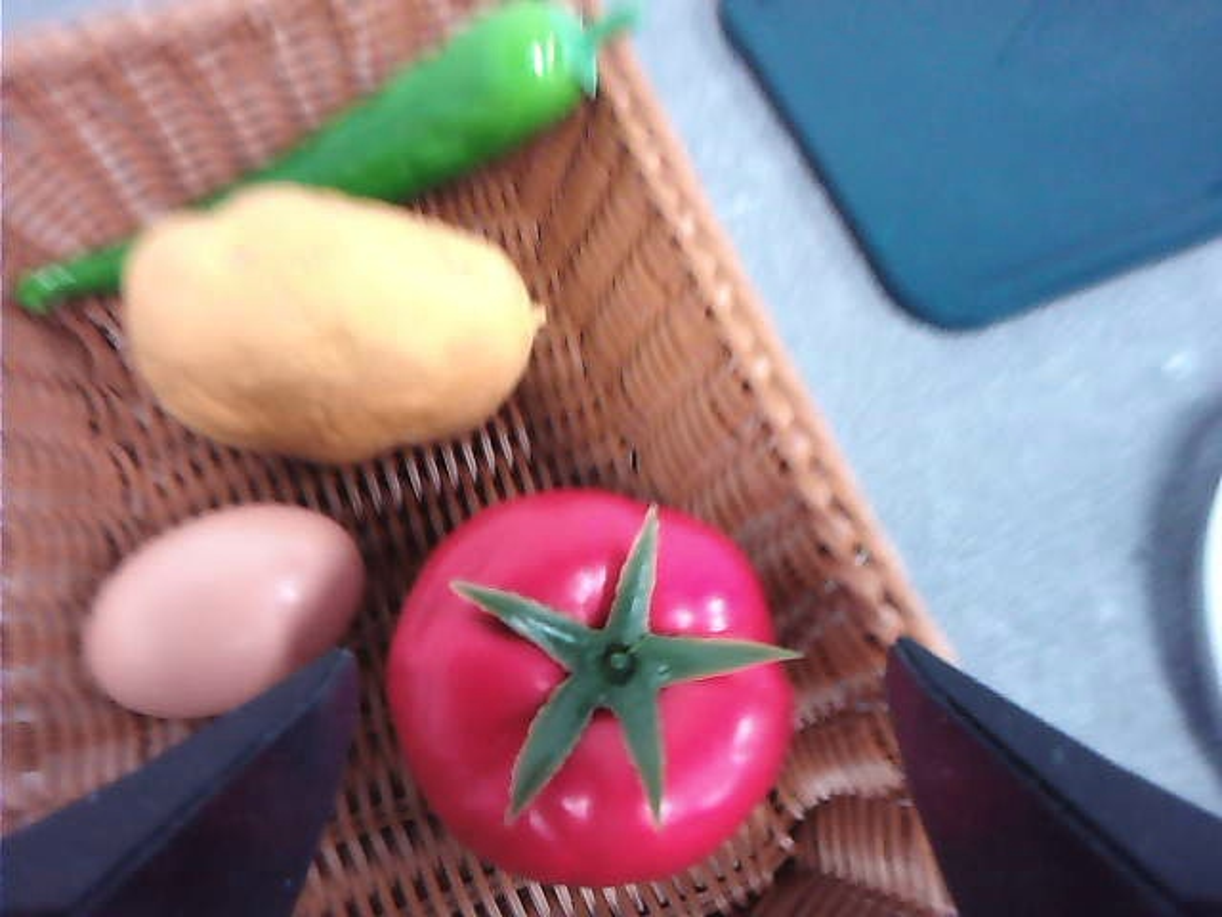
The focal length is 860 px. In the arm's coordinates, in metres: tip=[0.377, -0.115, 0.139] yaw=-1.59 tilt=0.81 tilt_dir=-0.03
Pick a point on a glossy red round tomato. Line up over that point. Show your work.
Glossy red round tomato: at (594, 688)
Where the gripper would land: (631, 707)
Offset right in the picture ≈ -0.007 m
Offset up in the picture ≈ 0.004 m
Picture right, in the arm's axes = (cos(yaw), sin(yaw)) = (cos(-1.59), sin(-1.59)) = (-0.019, -1.000)
Picture up, in the arm's axes = (-sin(yaw), cos(yaw)) = (1.000, -0.019)
Move = offset right × picture right + offset up × picture up = -0.007 × (-0.019, -1.000) + 0.004 × (1.000, -0.019) = (0.004, 0.007) m
Target = tip + move = (0.377, -0.115) + (0.004, 0.007) = (0.381, -0.108) m
Length of the move = √(0.004² + 0.007²) = 0.008 m
Lined up before the move (within 0.02 m)? 0.008 < 0.02, so yes
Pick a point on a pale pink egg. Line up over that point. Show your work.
Pale pink egg: at (220, 608)
Where the gripper would land: (631, 707)
Offset right in the picture ≈ -0.089 m
Offset up in the picture ≈ 0.027 m
Picture right, in the arm's axes = (cos(yaw), sin(yaw)) = (cos(-1.59), sin(-1.59)) = (-0.019, -1.000)
Picture up, in the arm's axes = (-sin(yaw), cos(yaw)) = (1.000, -0.019)
Move = offset right × picture right + offset up × picture up = -0.089 × (-0.019, -1.000) + 0.027 × (1.000, -0.019) = (0.029, 0.088) m
Target = tip + move = (0.377, -0.115) + (0.029, 0.088) = (0.406, -0.027) m
Length of the move = √(0.029² + 0.088²) = 0.093 m
Lined up before the move (within 0.02 m)? 0.093 ≥ 0.02, so no
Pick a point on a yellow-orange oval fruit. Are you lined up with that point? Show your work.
Yellow-orange oval fruit: at (323, 319)
Where the gripper would land: (631, 707)
Offset right in the picture ≈ -0.068 m
Offset up in the picture ≈ 0.086 m
Picture right, in the arm's axes = (cos(yaw), sin(yaw)) = (cos(-1.59), sin(-1.59)) = (-0.019, -1.000)
Picture up, in the arm's axes = (-sin(yaw), cos(yaw)) = (1.000, -0.019)
Move = offset right × picture right + offset up × picture up = -0.068 × (-0.019, -1.000) + 0.086 × (1.000, -0.019) = (0.087, 0.066) m
Target = tip + move = (0.377, -0.115) + (0.087, 0.066) = (0.464, -0.049) m
Length of the move = √(0.087² + 0.066²) = 0.109 m
Lined up (within 0.02 m)? 0.109 ≥ 0.02, so no
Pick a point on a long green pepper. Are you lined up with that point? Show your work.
Long green pepper: at (411, 125)
Where the gripper would land: (631, 707)
Offset right in the picture ≈ -0.056 m
Offset up in the picture ≈ 0.152 m
Picture right, in the arm's axes = (cos(yaw), sin(yaw)) = (cos(-1.59), sin(-1.59)) = (-0.019, -1.000)
Picture up, in the arm's axes = (-sin(yaw), cos(yaw)) = (1.000, -0.019)
Move = offset right × picture right + offset up × picture up = -0.056 × (-0.019, -1.000) + 0.152 × (1.000, -0.019) = (0.153, 0.053) m
Target = tip + move = (0.377, -0.115) + (0.153, 0.053) = (0.530, -0.062) m
Length of the move = √(0.153² + 0.053²) = 0.162 m
Lined up (within 0.02 m)? 0.162 ≥ 0.02, so no
